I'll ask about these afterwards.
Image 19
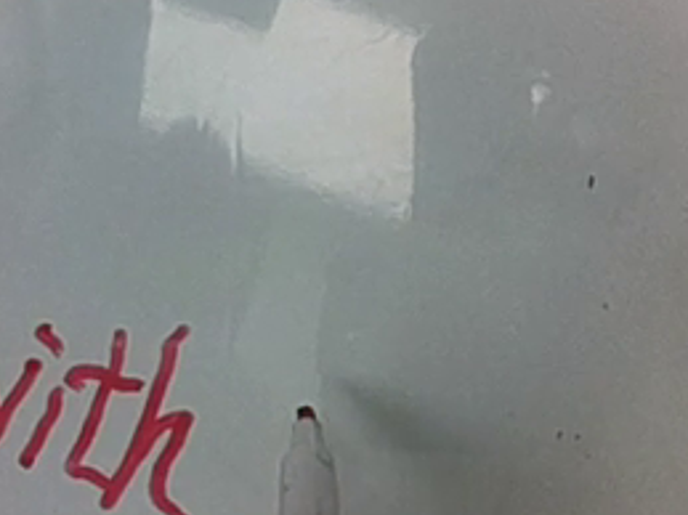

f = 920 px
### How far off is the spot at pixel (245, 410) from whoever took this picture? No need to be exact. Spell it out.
One hundred eighty-four millimetres

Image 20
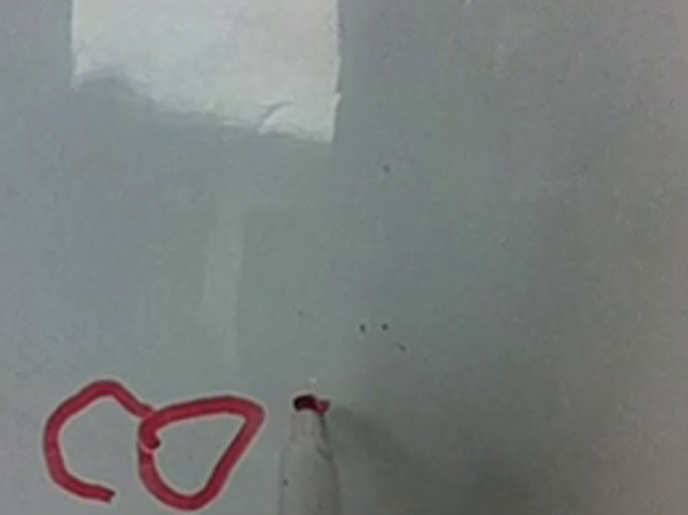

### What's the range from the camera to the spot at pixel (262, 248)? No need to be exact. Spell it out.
One hundred forty-five millimetres

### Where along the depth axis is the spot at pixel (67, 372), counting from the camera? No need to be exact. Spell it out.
One hundred fifty-two millimetres

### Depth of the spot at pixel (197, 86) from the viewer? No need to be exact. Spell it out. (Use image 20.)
One hundred thirty-nine millimetres

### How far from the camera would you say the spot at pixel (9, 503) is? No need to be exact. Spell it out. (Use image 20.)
One hundred sixty millimetres

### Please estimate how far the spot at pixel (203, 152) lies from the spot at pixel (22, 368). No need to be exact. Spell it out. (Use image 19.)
Sixty-three millimetres

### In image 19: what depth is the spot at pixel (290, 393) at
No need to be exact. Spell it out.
One hundred eighty-two millimetres

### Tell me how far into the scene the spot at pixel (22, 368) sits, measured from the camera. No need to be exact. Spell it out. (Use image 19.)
One hundred eighty-nine millimetres

